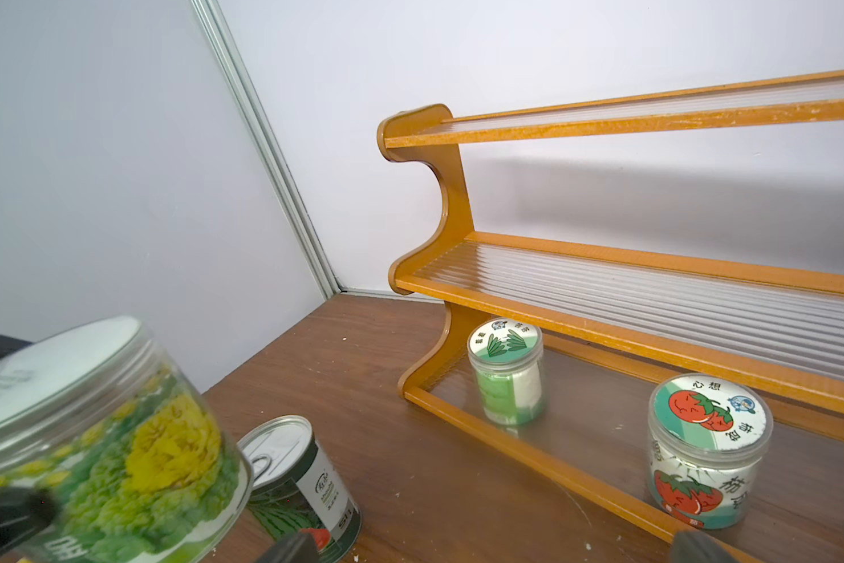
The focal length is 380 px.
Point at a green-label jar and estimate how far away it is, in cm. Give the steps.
Location: (507, 342)
Endpoints: (475, 373), (542, 369)
Size in the image = √((542 - 475)² + (373 - 369)²) = 67 px
Real size ≈ 7.3 cm
Depth = focal length × real size / size in the image = 380 × 7.3 / 67 = 41.4 cm
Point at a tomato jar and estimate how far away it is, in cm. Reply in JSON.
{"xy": [708, 418], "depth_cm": 29.1}
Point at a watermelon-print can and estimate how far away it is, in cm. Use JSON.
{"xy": [301, 499], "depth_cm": 32.3}
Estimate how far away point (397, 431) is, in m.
0.492
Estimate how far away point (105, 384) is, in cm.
16.0
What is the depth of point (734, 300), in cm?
31.4
